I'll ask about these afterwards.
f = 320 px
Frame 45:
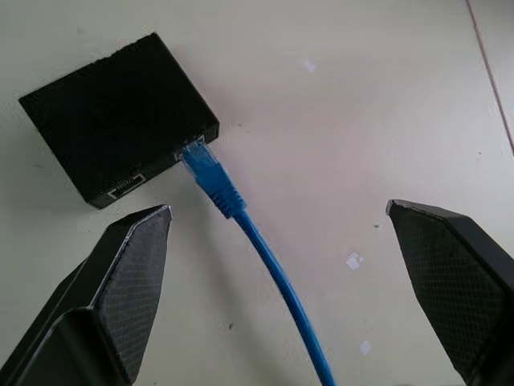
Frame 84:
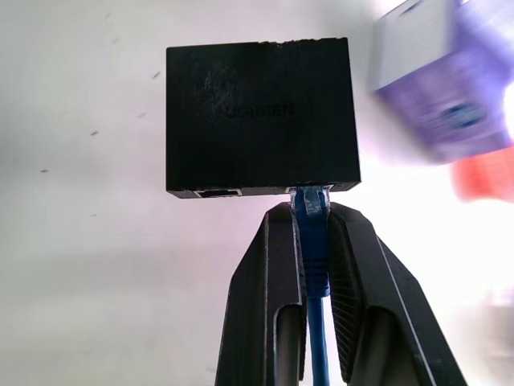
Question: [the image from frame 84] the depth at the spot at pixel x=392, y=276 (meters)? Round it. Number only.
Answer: 0.07

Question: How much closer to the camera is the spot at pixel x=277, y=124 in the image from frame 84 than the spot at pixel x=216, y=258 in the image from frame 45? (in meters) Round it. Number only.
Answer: 0.04

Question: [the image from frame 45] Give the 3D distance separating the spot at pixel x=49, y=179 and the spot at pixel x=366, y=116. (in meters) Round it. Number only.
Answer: 0.15

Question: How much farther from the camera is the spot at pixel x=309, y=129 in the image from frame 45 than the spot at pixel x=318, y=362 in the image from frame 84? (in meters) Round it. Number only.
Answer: 0.07

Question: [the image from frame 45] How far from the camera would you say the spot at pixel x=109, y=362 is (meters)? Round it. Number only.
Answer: 0.06

